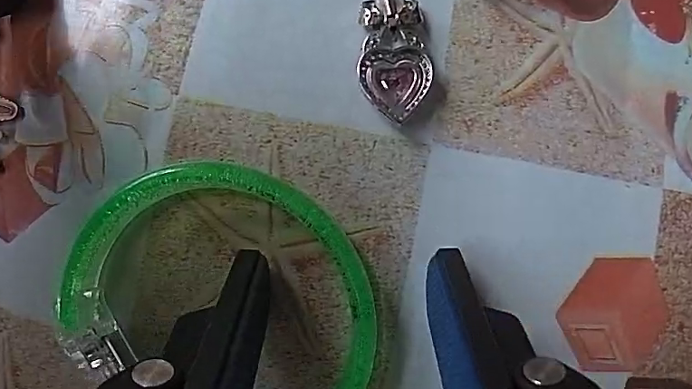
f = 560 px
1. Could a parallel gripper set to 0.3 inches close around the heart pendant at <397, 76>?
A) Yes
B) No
B
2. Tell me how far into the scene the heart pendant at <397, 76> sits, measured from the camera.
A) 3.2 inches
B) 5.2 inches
B
